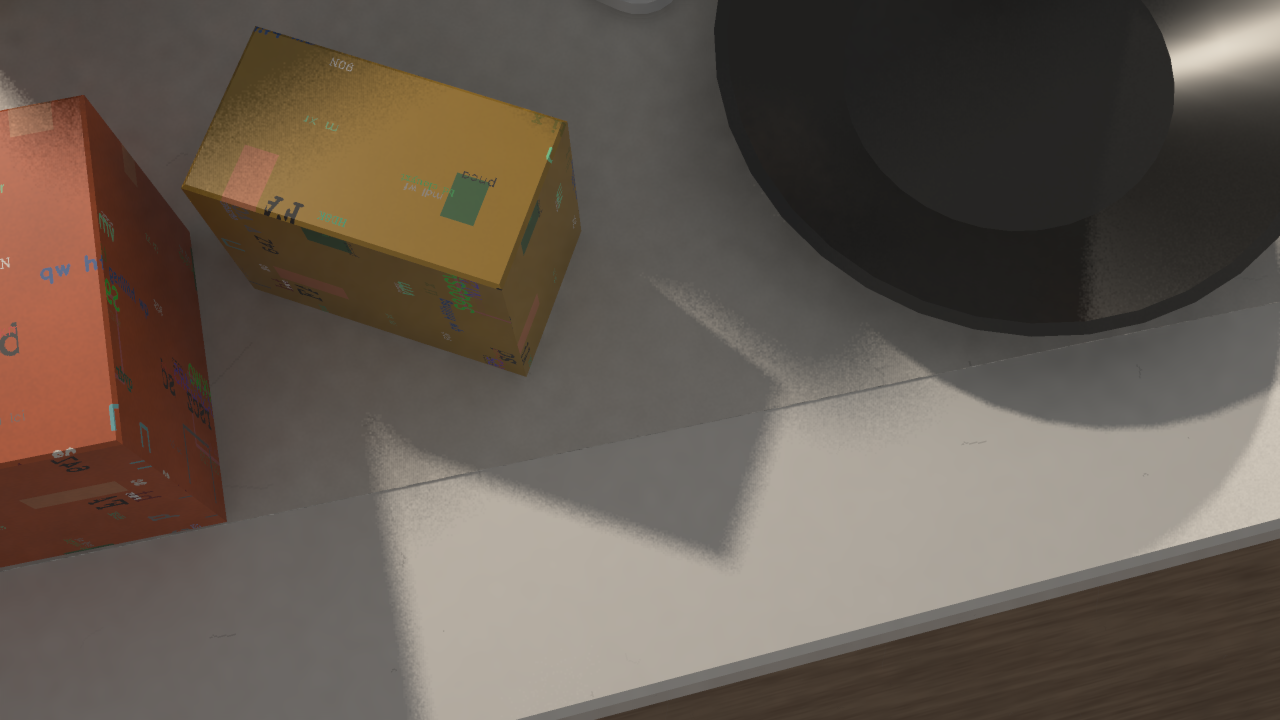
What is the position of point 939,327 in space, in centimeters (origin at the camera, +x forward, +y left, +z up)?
(35.6, -6.8, 0.7)

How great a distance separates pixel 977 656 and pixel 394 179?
86.7 centimetres

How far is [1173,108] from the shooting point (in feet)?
1.206

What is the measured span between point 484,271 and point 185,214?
10.4cm

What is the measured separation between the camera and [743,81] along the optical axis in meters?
0.354

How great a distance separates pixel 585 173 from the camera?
36.9cm

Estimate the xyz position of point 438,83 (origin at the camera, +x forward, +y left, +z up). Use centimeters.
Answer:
(31.0, 4.0, 5.5)

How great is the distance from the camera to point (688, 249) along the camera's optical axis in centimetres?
36.3

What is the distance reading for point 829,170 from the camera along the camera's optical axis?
35.6 centimetres

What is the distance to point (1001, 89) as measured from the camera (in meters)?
0.369

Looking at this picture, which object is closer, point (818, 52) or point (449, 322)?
point (449, 322)

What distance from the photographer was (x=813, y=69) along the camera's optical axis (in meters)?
0.367

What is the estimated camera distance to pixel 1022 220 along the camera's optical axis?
0.360 meters

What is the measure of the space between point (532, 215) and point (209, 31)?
125 mm

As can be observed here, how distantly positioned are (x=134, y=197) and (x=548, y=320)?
0.308 feet

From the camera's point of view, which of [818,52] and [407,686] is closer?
[407,686]

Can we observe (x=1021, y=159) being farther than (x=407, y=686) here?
Yes

